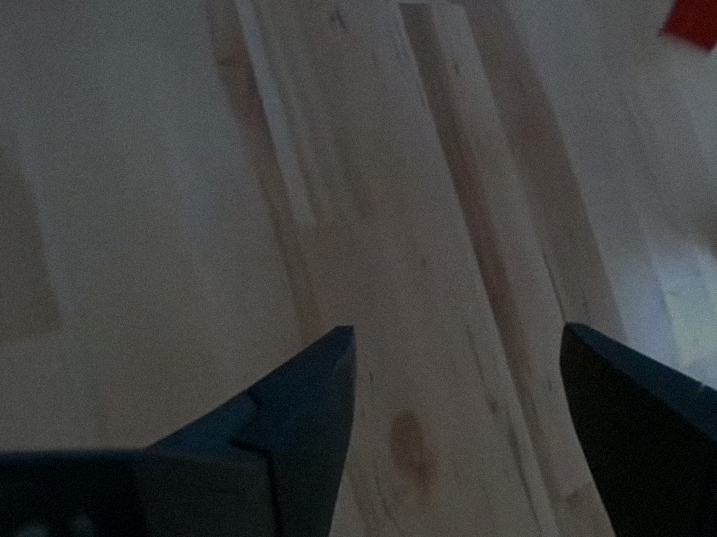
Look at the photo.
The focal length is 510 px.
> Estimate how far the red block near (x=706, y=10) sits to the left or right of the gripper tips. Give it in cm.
right 12.5 centimeters
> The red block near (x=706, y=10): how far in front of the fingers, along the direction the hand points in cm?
16.5 centimeters
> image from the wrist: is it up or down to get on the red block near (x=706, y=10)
up
